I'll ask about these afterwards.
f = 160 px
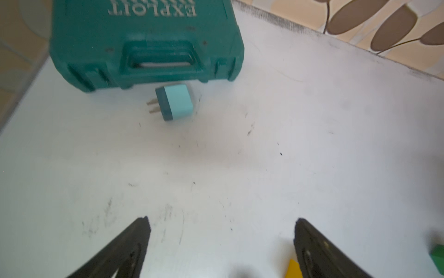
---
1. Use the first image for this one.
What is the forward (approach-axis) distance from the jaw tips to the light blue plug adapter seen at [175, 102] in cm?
The light blue plug adapter seen at [175, 102] is 15.0 cm ahead.
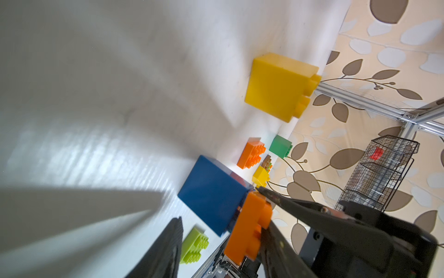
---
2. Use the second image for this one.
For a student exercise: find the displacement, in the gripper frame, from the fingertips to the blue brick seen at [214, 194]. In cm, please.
0.5 cm left, 1.3 cm up and 1.1 cm forward, gripper frame.
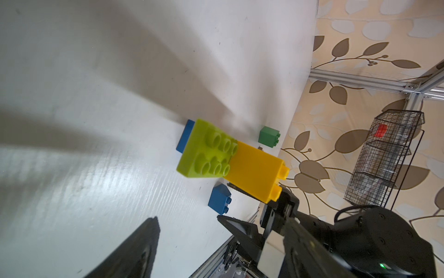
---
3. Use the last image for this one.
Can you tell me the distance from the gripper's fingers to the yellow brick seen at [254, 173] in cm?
I'd put it at 4.9 cm.
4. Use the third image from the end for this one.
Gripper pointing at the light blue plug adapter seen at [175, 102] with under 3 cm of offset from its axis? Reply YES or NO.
NO.
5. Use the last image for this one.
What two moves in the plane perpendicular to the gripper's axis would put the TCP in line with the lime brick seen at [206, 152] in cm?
Jog 1.0 cm left and 3.6 cm up.
